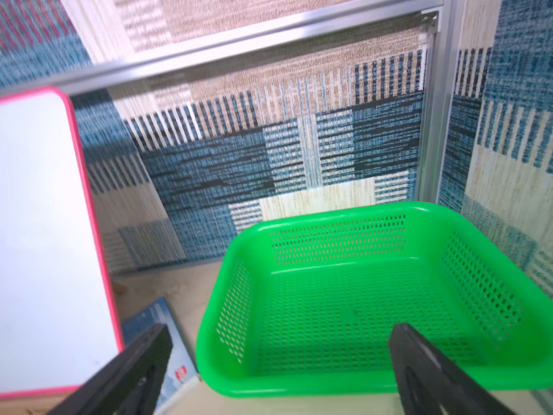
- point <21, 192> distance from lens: 29 centimetres
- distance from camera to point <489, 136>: 33 centimetres
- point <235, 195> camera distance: 51 centimetres
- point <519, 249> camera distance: 31 centimetres
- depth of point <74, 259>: 29 centimetres
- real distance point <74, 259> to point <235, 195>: 28 centimetres
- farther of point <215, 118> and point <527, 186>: point <215, 118>
